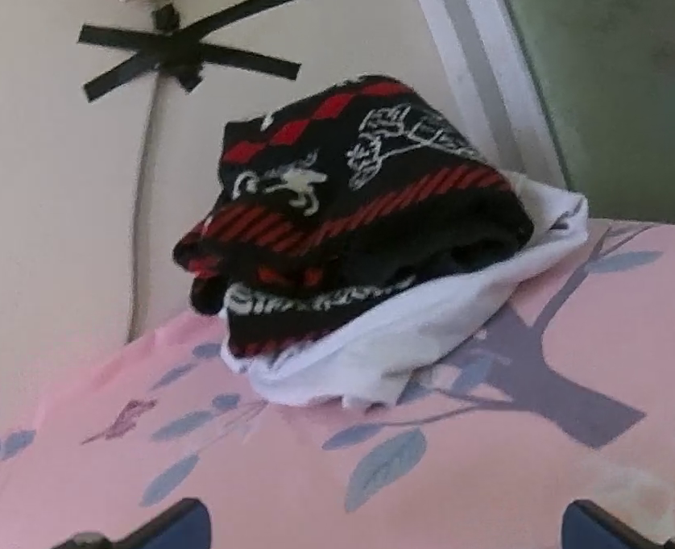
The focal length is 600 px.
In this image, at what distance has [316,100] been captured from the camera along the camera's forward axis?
0.408 metres

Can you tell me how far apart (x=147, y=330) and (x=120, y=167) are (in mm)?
153

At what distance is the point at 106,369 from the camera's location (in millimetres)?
520

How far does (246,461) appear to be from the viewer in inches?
10.83

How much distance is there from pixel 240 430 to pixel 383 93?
0.230 m

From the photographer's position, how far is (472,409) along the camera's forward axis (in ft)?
0.772

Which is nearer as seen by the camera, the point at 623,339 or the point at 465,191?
the point at 623,339

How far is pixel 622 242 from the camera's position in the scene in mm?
329

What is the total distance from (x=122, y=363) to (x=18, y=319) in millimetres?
109

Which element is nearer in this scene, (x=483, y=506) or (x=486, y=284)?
(x=483, y=506)

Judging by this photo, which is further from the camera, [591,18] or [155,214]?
[155,214]

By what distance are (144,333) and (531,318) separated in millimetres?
376

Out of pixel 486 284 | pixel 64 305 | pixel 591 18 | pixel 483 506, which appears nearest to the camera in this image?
pixel 483 506

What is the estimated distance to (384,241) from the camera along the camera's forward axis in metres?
0.314

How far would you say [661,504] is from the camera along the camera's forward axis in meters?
0.146

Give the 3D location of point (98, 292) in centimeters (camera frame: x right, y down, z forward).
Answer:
(-22.0, 1.1, 52.1)

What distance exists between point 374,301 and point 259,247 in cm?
6.9

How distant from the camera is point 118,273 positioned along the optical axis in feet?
1.722

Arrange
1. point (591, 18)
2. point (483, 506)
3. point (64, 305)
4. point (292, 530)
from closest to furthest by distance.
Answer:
point (483, 506)
point (292, 530)
point (591, 18)
point (64, 305)

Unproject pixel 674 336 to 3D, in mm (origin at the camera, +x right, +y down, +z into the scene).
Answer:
(140, 22, 219)

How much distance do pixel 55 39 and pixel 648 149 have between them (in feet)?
1.717

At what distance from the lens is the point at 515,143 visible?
0.563 metres

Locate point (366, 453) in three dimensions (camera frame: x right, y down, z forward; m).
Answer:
(0.011, 0.073, 0.238)
